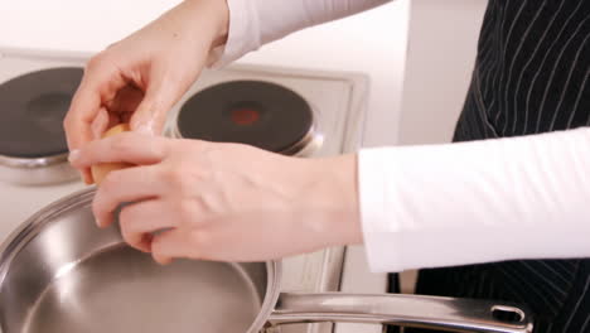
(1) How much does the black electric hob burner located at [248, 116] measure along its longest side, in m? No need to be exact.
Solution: 0.13 meters
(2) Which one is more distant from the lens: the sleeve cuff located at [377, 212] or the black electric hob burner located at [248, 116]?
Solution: the black electric hob burner
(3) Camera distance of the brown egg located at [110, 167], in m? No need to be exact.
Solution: 0.74 meters
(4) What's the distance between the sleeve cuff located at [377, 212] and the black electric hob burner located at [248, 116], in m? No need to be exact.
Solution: 0.33 meters
